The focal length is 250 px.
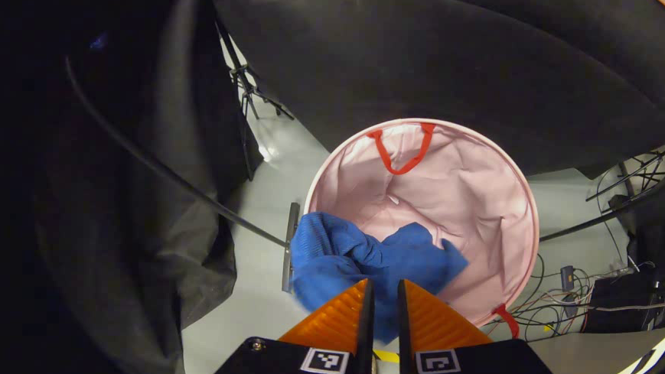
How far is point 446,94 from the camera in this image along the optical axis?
1.467ft

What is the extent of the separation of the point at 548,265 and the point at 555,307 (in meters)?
0.207

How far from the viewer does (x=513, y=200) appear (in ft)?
0.983

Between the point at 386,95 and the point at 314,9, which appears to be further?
the point at 386,95

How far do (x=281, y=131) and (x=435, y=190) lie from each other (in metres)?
0.610

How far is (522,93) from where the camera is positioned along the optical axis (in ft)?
1.180

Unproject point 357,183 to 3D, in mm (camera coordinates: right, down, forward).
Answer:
(42, -7, 410)

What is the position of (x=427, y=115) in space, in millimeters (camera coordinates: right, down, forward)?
(215, -194, 518)

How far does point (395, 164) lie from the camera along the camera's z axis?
1.265ft

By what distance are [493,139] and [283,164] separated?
2.116 ft

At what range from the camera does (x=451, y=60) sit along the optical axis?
36.7 cm

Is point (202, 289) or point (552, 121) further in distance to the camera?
point (202, 289)

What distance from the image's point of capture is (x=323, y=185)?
0.325m

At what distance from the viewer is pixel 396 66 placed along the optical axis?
0.426m

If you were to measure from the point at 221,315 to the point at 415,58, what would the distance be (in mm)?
940

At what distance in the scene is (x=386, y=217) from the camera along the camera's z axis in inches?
23.21

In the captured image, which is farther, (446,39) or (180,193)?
(180,193)

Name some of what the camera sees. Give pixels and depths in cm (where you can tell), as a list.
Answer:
- black box (620, 291)
- round pink hamper (503, 206): 31.9 cm
- blue ribbed garment (351, 259)
- pale floor (259, 291): 63.5 cm
